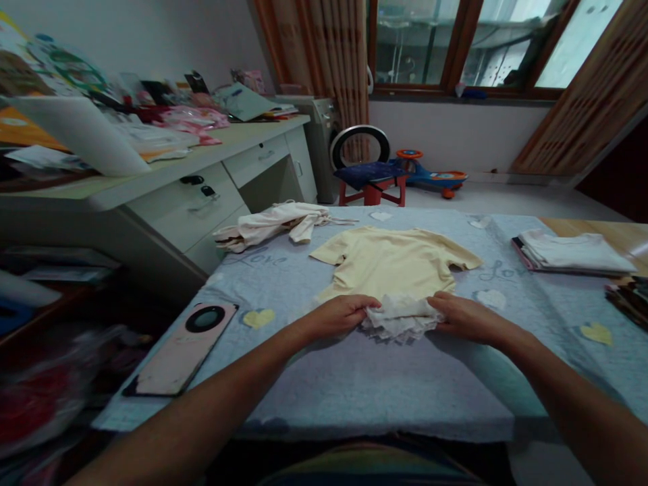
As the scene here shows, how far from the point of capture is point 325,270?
50.4 centimetres

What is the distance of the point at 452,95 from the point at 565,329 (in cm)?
218.1

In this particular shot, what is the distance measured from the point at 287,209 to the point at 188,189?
21.6 cm

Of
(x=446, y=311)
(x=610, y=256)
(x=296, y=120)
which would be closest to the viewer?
(x=446, y=311)

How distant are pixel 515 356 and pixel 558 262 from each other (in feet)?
1.034

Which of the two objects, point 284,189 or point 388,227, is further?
point 284,189

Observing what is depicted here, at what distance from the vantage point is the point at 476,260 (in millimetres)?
448

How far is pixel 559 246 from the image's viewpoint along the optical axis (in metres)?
0.385

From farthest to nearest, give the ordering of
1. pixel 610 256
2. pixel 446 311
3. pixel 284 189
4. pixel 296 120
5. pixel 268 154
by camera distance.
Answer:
pixel 284 189
pixel 296 120
pixel 268 154
pixel 610 256
pixel 446 311

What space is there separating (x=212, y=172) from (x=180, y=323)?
18.19 inches

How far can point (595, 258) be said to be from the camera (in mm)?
337

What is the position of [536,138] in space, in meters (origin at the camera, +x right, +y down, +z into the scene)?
(1.819, -1.213, 1.425)

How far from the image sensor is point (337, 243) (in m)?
0.572

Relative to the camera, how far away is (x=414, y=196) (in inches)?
68.25

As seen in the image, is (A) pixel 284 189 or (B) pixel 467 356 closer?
(B) pixel 467 356

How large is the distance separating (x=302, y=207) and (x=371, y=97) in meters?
1.825

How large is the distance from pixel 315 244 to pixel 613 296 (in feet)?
2.205

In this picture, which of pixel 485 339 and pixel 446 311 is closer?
pixel 485 339

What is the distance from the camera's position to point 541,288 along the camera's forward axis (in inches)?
13.89

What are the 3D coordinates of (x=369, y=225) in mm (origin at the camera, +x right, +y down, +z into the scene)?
(141, -72, 636)

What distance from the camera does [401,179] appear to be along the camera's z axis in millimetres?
1228

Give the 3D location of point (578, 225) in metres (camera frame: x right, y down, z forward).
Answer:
(0.799, -0.074, 0.499)

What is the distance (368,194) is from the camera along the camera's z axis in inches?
43.91
